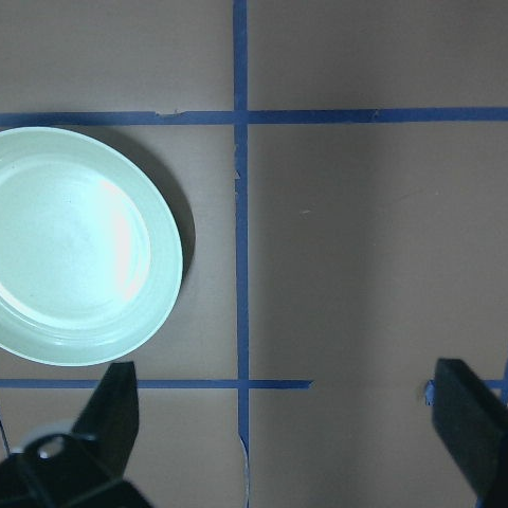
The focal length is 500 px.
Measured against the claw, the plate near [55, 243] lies left.
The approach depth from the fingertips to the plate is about 24 centimetres.
